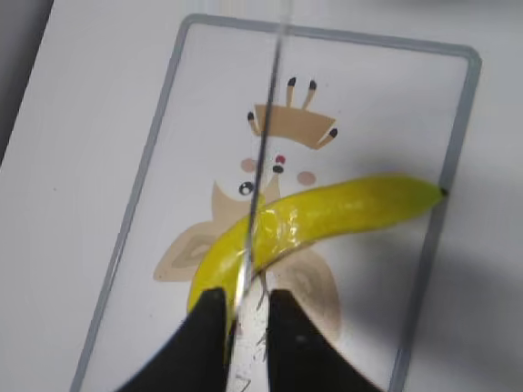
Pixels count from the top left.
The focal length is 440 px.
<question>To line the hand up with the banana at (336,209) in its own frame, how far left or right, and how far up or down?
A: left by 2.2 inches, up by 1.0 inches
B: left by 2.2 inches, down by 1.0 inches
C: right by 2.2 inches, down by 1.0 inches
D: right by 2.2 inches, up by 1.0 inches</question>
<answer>C</answer>
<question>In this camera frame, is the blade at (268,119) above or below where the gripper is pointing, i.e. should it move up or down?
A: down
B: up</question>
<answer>B</answer>
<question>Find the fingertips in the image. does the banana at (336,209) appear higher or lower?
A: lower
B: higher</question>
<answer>B</answer>
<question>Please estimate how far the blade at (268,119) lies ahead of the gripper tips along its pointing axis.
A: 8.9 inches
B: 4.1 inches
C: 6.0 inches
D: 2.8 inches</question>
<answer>A</answer>
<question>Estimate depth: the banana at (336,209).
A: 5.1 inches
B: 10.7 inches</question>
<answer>B</answer>
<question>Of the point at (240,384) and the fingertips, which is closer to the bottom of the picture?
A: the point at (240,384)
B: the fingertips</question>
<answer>A</answer>
